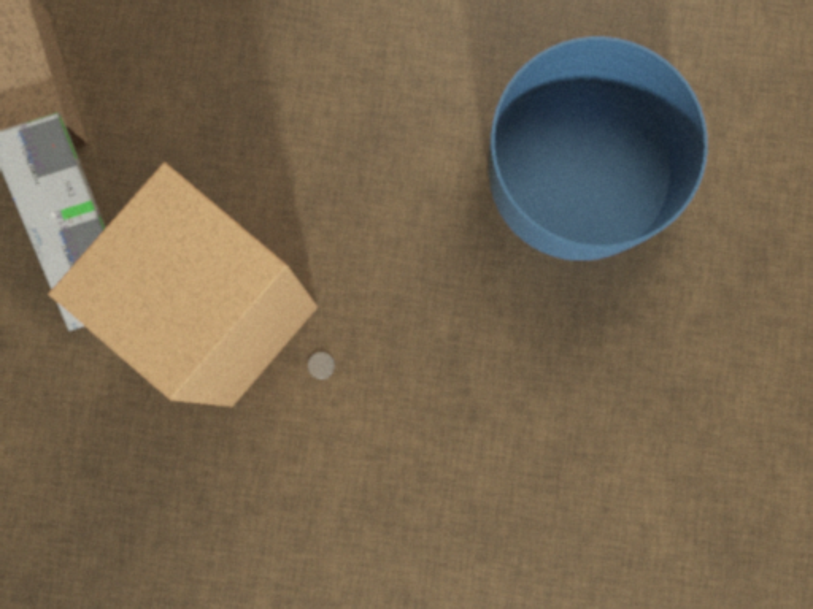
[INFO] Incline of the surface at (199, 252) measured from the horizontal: 0 degrees
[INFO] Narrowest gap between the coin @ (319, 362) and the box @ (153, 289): 19 millimetres
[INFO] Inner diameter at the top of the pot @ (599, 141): 132 millimetres
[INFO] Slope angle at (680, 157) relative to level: 87 degrees
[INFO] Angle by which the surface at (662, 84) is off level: 88 degrees
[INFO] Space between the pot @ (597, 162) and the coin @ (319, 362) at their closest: 152 millimetres
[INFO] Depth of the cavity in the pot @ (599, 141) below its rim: 77 millimetres
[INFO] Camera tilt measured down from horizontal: 84 degrees
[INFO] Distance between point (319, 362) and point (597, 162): 236 millimetres
